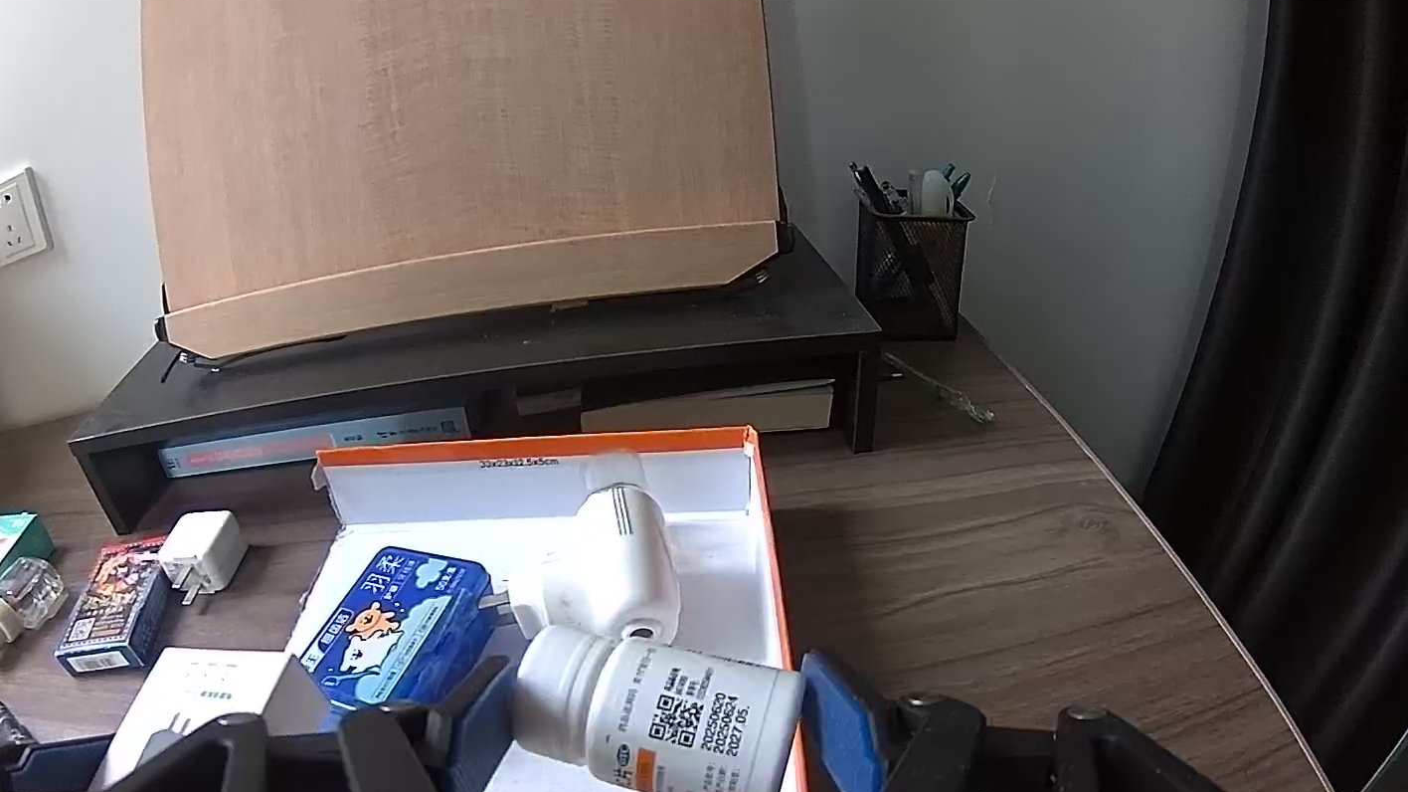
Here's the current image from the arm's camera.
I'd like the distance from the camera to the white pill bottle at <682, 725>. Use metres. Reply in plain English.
The distance between the lens and the white pill bottle at <682, 725> is 0.123 meters.
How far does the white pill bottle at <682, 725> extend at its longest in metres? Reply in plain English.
Tip to tip, the white pill bottle at <682, 725> measures about 0.050 meters.
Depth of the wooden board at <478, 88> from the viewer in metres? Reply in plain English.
The wooden board at <478, 88> appears at a camera distance of 0.367 meters.
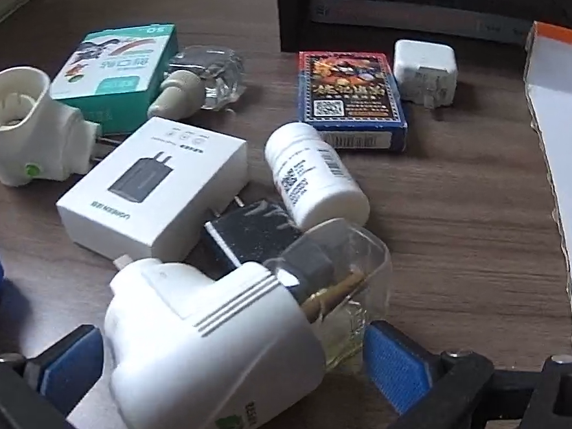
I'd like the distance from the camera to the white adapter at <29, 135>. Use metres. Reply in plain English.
The distance between the lens and the white adapter at <29, 135> is 0.229 meters.
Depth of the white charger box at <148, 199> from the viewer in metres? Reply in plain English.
The white charger box at <148, 199> appears at a camera distance of 0.205 meters.
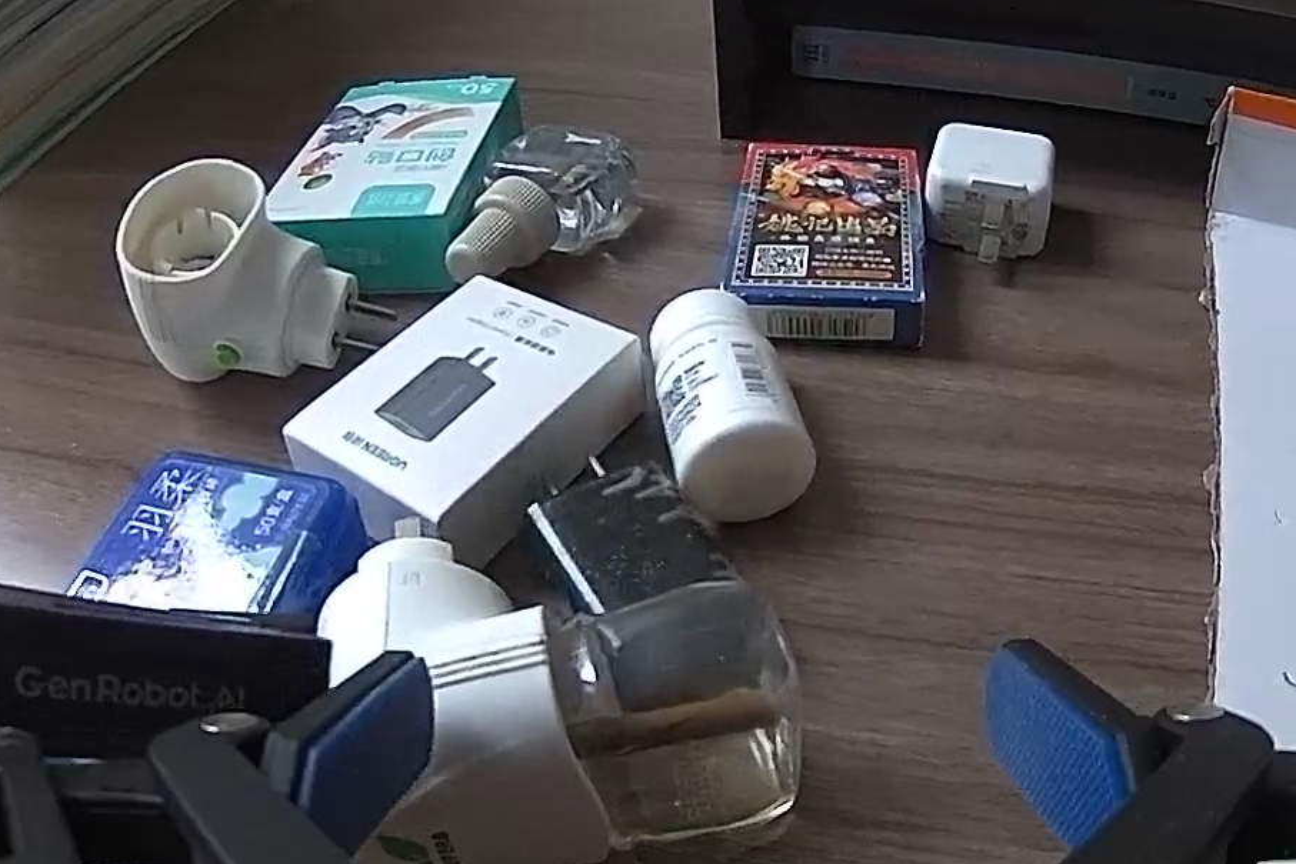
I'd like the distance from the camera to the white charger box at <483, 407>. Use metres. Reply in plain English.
The distance between the lens and the white charger box at <483, 407> is 0.252 meters.
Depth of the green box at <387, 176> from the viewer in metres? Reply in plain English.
The green box at <387, 176> appears at a camera distance of 0.336 meters.
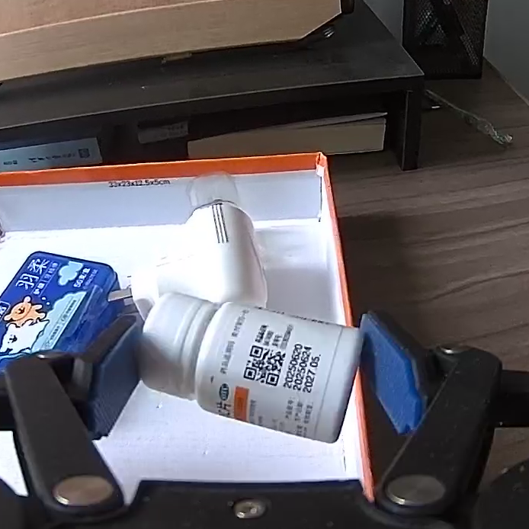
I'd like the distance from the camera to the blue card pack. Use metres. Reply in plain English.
The distance between the lens and the blue card pack is 0.278 meters.
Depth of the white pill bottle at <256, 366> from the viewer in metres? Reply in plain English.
The white pill bottle at <256, 366> appears at a camera distance of 0.123 meters.
